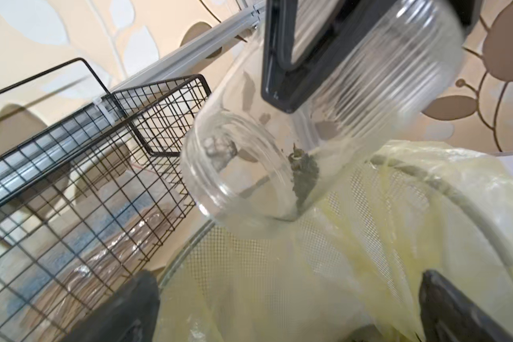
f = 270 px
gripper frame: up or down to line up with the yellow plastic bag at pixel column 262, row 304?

down

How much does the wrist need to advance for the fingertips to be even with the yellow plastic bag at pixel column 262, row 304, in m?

around 0.118 m

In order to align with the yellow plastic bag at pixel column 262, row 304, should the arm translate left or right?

left

